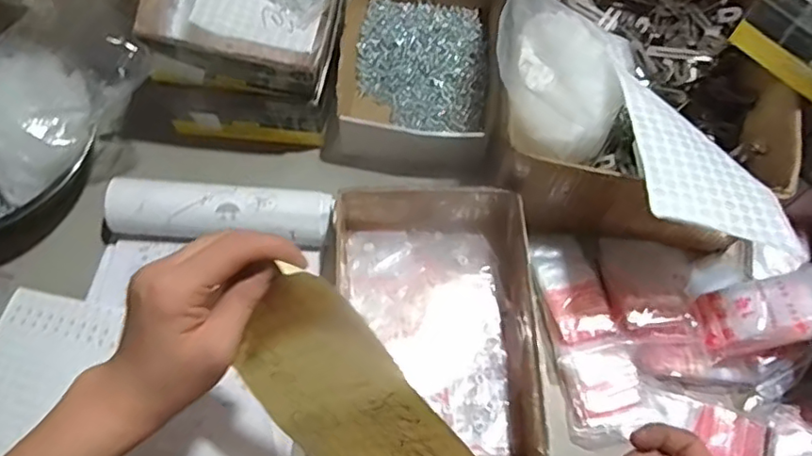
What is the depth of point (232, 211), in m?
0.57
